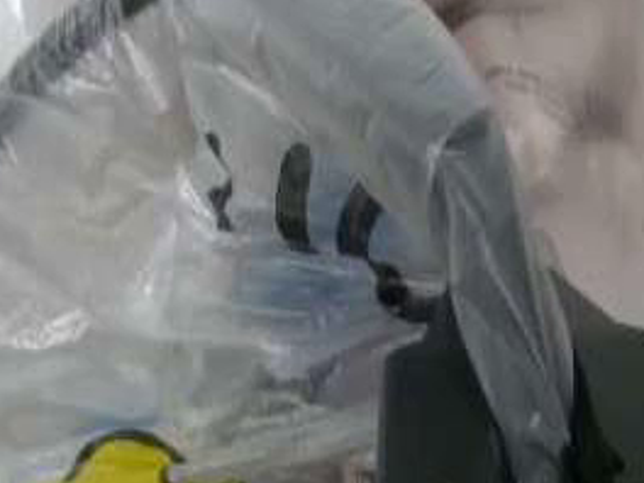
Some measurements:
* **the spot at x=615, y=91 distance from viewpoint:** 31.1 cm
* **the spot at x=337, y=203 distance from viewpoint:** 15.3 cm
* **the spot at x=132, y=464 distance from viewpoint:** 17.1 cm
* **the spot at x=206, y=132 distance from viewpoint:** 16.5 cm
